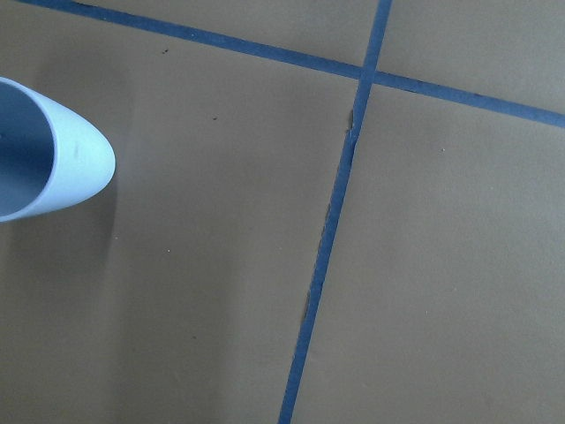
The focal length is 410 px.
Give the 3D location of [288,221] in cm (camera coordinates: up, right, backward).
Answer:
(-0.8, 0.4, -32.6)

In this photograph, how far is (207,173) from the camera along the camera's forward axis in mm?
324

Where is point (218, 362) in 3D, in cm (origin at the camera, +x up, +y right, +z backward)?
(-12.4, -5.3, -33.2)

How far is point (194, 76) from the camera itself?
0.320m

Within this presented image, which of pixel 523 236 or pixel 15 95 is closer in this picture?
pixel 15 95

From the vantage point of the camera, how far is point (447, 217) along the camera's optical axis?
0.326 meters

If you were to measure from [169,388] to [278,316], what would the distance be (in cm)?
10.7

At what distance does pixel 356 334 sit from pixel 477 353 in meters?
0.100

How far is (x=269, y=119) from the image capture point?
0.322m

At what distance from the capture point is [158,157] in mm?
324

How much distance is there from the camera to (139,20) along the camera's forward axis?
12.53 inches

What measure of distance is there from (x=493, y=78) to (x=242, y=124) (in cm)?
20.1

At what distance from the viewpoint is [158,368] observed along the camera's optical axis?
0.333 meters

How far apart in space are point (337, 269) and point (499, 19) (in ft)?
0.765

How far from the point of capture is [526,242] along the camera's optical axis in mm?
326

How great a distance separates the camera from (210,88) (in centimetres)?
32.1

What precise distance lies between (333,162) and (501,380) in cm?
22.5

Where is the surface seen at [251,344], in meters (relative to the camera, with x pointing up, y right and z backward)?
(-0.108, -0.026, -0.331)

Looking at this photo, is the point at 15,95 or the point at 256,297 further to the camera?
the point at 256,297

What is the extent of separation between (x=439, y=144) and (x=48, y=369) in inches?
14.35

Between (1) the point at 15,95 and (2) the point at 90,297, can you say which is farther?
(2) the point at 90,297
